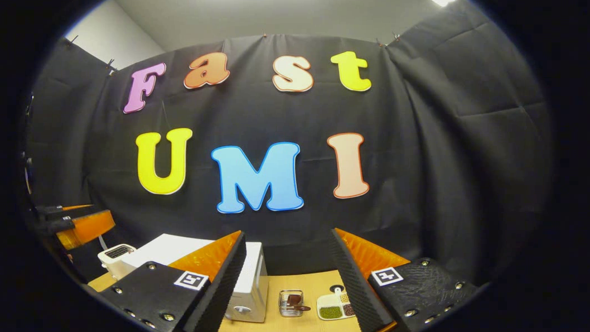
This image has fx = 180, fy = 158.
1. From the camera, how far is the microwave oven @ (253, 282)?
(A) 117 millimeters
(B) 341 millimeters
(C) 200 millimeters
B
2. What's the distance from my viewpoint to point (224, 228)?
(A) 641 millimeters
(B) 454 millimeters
A
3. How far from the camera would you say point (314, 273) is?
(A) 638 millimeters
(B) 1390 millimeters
A
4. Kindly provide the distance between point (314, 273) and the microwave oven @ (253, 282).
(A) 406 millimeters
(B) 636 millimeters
A
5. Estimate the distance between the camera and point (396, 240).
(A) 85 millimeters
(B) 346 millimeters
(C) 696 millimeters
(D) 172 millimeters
C
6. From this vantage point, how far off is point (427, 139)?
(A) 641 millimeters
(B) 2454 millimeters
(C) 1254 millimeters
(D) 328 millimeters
A
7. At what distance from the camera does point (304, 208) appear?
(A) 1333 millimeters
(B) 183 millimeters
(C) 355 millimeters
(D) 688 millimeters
D
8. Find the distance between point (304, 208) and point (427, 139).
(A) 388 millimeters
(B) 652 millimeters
B
